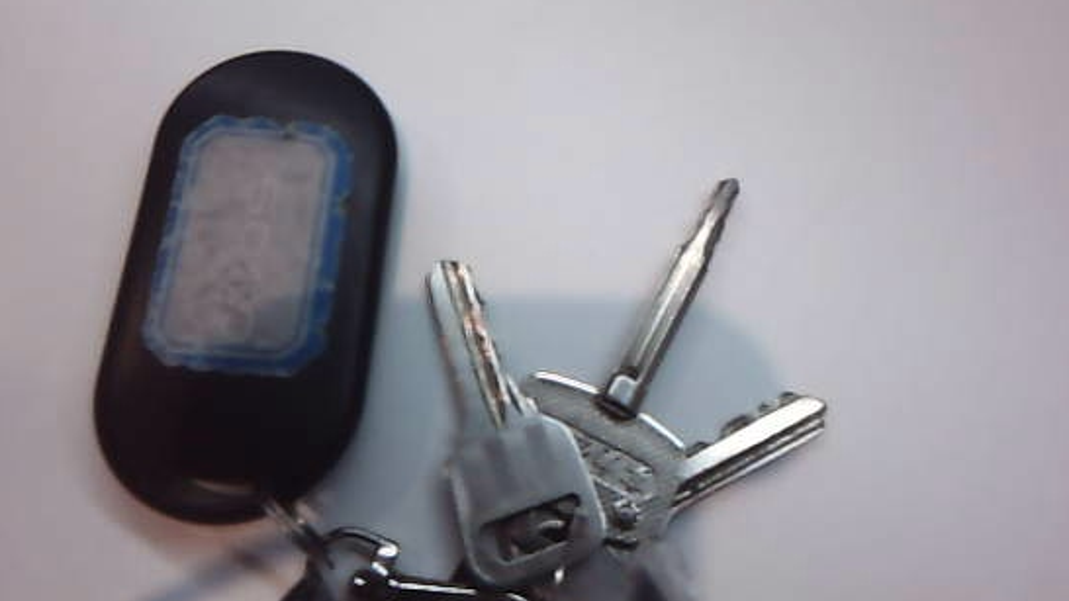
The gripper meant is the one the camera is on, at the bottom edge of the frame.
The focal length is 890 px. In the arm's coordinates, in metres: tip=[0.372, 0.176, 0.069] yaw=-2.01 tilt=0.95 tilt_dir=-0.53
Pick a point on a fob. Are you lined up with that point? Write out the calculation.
Fob: pixel (241, 327)
Where the gripper would land if lowered straight down: (475, 589)
Gap right in the picture ≈ -0.034 m
Gap up in the picture ≈ 0.032 m
Picture right, in the arm's axes = (cos(yaw), sin(yaw)) = (cos(-2.01), sin(-2.01)) = (-0.425, -0.905)
Picture up, in the arm's axes = (-sin(yaw), cos(yaw)) = (0.905, -0.425)
Move = gap right × picture right + gap up × picture up = -0.034 × (-0.425, -0.905) + 0.032 × (0.905, -0.425) = (0.043, 0.017) m
Target = tip + move = (0.372, 0.176) + (0.043, 0.017) = (0.415, 0.193) m
Length of the move = √(0.043² + 0.017²) = 0.046 m
Lined up (within 0.02 m)? 0.046 ≥ 0.02, so no
